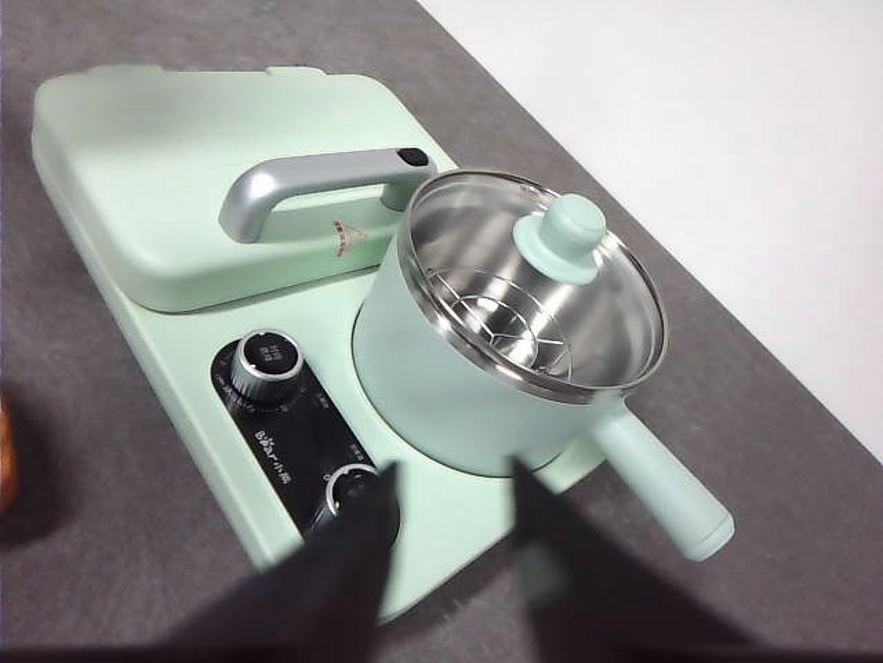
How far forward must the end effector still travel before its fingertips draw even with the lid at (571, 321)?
25.3cm.
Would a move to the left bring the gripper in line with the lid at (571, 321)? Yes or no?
No.
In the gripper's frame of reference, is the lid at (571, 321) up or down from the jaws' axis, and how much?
6.1cm down.
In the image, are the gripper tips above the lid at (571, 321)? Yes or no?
No.
